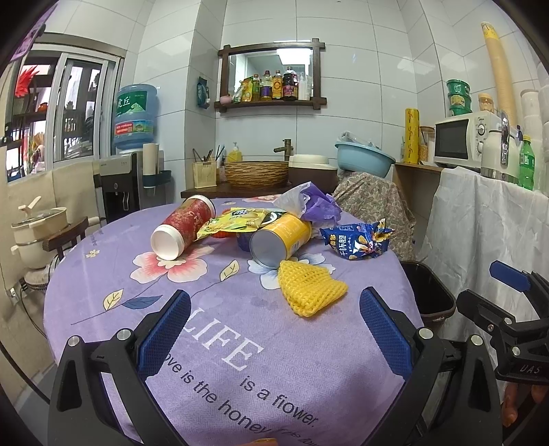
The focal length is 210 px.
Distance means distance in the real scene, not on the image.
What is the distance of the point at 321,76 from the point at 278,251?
4.552 feet

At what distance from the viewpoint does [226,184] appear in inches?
49.90

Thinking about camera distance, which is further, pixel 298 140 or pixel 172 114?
pixel 298 140

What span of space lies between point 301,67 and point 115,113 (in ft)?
4.058

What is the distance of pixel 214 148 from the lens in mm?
1412

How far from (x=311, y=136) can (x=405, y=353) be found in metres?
1.421

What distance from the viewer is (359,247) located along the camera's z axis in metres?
0.356

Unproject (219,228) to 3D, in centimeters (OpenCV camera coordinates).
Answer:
(-9.5, -0.3, 35.0)

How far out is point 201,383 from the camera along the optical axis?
141 mm

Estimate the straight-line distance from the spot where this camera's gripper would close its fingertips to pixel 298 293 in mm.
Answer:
106

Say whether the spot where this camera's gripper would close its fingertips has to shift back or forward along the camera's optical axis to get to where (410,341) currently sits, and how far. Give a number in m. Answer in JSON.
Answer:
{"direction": "back", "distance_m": 0.069}

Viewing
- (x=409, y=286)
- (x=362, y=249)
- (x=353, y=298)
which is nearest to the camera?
(x=353, y=298)

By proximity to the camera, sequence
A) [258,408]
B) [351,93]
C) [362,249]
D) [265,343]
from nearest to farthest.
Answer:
[258,408] → [265,343] → [362,249] → [351,93]

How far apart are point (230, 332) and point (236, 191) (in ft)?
2.998

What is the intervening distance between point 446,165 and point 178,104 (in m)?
1.491

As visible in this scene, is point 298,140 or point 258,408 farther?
point 298,140

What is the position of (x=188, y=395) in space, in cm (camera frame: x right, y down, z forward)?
(-7.3, 13.9, 12.6)

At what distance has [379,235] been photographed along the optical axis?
37.6 centimetres

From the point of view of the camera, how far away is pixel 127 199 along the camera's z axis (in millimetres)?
921

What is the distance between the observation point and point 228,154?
4.437ft

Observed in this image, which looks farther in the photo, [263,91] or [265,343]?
[263,91]

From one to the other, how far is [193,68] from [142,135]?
509 mm

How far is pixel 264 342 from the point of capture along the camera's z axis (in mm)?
195

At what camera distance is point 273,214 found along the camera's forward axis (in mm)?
411

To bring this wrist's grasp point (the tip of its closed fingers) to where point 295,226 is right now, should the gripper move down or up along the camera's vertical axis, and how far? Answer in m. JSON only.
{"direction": "up", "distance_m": 0.041}

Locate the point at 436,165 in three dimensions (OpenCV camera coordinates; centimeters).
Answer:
(86.0, -34.7, 84.5)

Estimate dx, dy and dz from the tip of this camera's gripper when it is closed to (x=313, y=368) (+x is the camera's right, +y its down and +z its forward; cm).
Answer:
(3.6, 9.3, 3.1)
